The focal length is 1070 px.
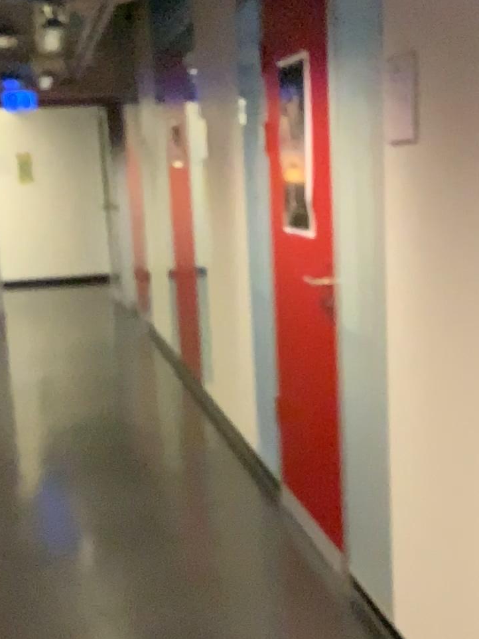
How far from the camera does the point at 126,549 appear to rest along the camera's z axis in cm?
415

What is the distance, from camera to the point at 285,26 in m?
4.06

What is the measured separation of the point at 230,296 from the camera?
191 inches

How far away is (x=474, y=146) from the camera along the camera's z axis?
236cm

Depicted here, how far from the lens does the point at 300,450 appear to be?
13.1 feet

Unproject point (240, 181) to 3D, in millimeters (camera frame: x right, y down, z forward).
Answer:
(4, -588, 4636)

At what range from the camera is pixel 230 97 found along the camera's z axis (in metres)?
4.76

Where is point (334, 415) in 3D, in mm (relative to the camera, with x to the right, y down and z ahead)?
(330, 332, 3699)

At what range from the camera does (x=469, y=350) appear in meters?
2.47

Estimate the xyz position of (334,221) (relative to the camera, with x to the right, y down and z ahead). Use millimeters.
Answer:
(308, -315, 3483)

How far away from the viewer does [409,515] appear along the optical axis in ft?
9.66

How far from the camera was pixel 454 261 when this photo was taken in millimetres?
2527
